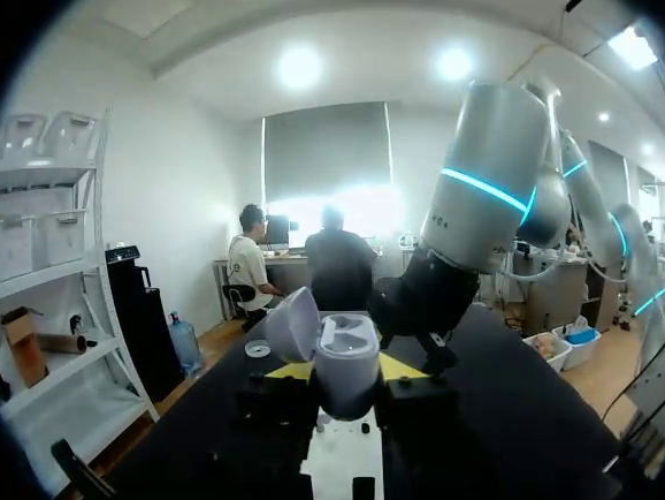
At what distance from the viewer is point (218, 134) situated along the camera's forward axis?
2344mm

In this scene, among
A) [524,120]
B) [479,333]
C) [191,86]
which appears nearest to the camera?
[524,120]

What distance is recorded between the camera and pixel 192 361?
1457 mm

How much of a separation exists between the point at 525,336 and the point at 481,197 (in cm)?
201.7

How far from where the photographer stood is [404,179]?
2628 mm

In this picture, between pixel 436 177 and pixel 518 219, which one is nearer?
pixel 518 219

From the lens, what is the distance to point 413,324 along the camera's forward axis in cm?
22.9

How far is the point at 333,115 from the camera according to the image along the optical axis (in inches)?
104.26

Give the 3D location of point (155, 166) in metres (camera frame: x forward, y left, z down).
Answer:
(1.575, 1.512, -0.730)

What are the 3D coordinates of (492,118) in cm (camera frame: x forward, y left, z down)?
(14.9, -13.3, -11.5)

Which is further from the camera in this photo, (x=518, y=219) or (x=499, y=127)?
(x=518, y=219)

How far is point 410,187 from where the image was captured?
2628 millimetres

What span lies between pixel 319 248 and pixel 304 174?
51.94 inches

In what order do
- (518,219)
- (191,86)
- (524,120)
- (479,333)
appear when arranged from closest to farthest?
(524,120), (518,219), (479,333), (191,86)

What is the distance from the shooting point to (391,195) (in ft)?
8.76

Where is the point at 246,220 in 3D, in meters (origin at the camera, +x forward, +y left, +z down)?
(1.770, 0.657, -0.229)

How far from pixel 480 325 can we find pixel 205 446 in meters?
0.63

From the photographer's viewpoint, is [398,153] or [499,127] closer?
[499,127]

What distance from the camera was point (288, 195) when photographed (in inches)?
112.73

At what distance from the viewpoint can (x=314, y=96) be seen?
237.2cm

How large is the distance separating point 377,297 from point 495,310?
2.38 meters

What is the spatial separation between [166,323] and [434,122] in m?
3.32

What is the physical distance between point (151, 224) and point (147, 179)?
376 millimetres
